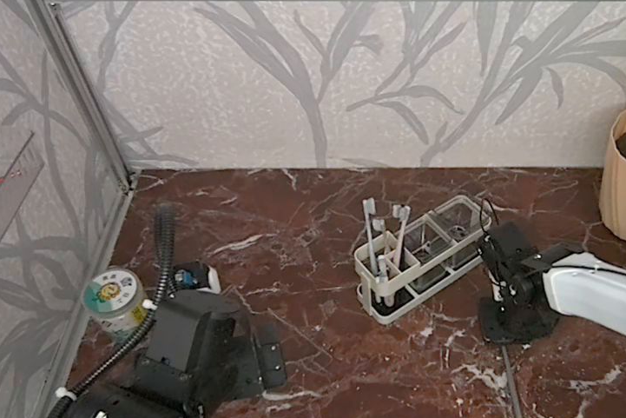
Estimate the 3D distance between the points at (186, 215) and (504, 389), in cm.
64.9
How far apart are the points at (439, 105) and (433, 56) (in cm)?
10.3
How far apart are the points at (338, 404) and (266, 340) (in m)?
0.307
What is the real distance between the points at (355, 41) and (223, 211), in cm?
39.5
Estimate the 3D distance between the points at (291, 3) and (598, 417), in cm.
78.0
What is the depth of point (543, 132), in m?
1.212
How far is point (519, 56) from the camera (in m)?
1.089
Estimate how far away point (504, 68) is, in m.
1.110
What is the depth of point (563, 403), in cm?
93.8
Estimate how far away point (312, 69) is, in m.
1.102
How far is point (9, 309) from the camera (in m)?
0.937
